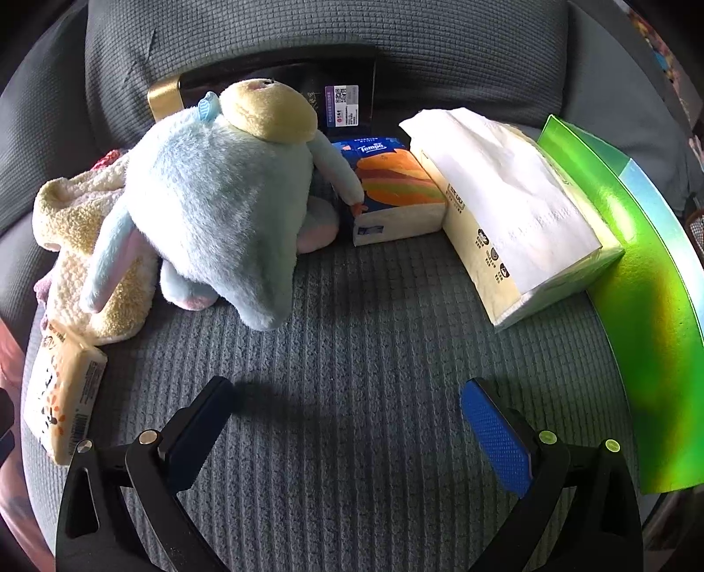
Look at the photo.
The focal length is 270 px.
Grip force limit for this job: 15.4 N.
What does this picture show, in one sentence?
A two-jawed gripper reaches over a grey textured seat holding a pale blue plush toy, several tissue packs, a dark box with a gold end and a shiny green item.

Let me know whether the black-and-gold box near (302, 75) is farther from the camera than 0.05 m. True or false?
True.

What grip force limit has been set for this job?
The grip force limit is 15.4 N.

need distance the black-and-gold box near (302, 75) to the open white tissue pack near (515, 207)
~0.137 m.

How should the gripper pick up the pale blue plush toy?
Close the jaws gently around its soft body and lift slowly.

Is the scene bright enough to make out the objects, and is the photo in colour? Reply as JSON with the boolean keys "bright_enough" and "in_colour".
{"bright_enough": true, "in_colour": true}

